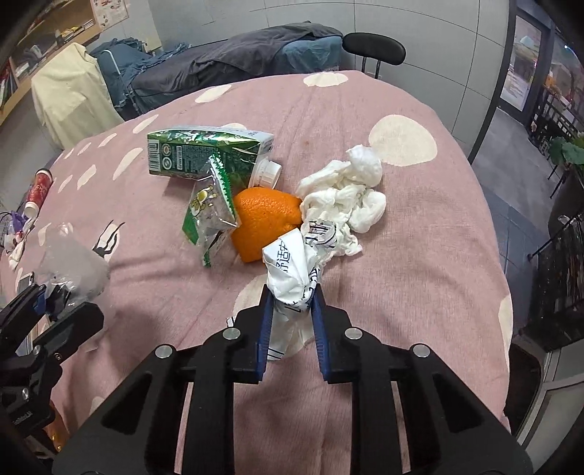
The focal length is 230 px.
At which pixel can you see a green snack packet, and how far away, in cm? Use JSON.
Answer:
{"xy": [212, 212], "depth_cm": 14.4}

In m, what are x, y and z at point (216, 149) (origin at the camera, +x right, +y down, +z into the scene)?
(-0.063, -0.072, 0.168)

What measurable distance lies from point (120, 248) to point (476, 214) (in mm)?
322

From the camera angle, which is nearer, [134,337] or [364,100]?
[134,337]

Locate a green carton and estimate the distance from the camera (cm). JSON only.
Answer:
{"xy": [197, 154], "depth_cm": 17.2}

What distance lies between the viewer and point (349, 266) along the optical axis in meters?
0.16

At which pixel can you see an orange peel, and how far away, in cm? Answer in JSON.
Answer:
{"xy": [265, 219], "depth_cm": 16.6}

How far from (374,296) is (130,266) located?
20.6 centimetres

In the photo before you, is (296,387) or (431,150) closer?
(296,387)

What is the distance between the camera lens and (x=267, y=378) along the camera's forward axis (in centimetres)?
11.8

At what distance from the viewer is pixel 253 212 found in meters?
0.17

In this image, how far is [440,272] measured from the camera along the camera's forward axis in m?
0.12

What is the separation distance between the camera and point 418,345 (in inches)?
2.71

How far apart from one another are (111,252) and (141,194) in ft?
0.27

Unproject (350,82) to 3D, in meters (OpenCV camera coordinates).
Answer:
(0.081, -0.220, 0.259)

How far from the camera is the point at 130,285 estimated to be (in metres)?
0.16

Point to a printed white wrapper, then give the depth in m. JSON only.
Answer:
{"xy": [292, 270], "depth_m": 0.106}

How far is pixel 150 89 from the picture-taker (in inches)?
39.76

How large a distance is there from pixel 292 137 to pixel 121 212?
0.21 m

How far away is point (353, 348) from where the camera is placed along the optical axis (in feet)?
0.24
